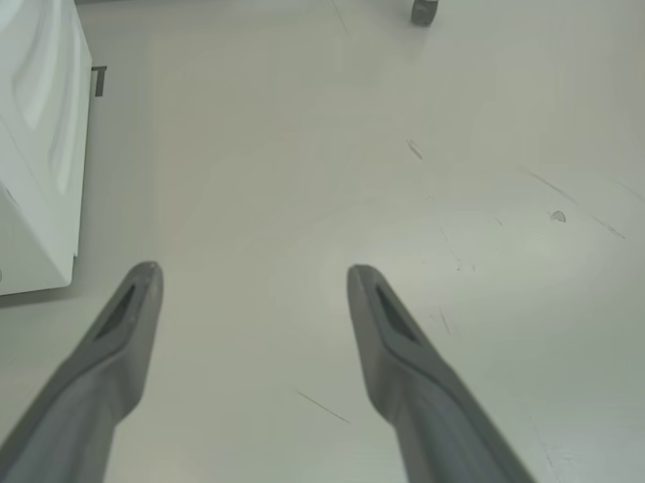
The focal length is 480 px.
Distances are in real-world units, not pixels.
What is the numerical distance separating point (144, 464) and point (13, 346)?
184mm

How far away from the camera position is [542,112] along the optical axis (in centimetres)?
75.7

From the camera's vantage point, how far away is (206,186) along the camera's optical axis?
0.596 m

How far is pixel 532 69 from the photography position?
0.823m

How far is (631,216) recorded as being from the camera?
0.651 metres

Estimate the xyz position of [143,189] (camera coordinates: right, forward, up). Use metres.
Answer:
(-0.226, 0.581, 0.066)

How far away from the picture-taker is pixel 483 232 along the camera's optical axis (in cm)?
60.6

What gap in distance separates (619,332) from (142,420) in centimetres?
48.7

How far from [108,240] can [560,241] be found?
20.81 inches

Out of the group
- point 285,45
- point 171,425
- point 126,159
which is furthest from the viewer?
point 285,45

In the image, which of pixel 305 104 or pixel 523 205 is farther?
pixel 305 104

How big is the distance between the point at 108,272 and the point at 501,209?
477 millimetres

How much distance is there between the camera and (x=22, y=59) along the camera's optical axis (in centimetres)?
38.5

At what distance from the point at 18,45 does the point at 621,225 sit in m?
0.690

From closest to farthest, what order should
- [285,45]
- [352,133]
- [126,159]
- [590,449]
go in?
[590,449] < [126,159] < [352,133] < [285,45]

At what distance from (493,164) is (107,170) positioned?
0.511 meters

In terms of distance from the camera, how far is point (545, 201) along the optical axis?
64.9 cm

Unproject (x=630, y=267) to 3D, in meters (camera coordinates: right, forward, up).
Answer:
(0.343, 0.601, -0.029)

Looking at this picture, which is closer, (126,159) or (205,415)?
(205,415)

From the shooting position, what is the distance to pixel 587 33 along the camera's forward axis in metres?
0.907

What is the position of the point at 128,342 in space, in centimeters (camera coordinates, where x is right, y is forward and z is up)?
(-3.2, 7.5, -1.7)

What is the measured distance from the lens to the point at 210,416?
0.433 meters

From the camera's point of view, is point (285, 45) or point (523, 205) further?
point (285, 45)
